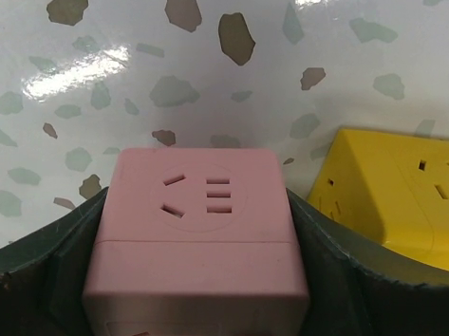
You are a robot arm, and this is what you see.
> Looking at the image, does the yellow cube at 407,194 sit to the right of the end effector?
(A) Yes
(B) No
(A)
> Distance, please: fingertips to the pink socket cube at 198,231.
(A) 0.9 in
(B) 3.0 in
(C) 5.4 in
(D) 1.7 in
(D)
